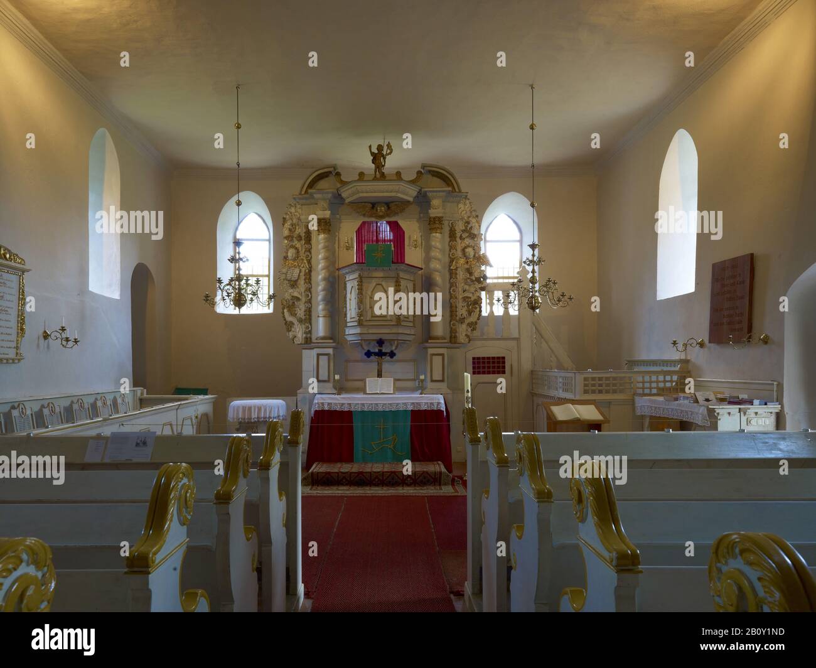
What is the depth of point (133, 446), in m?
3.627
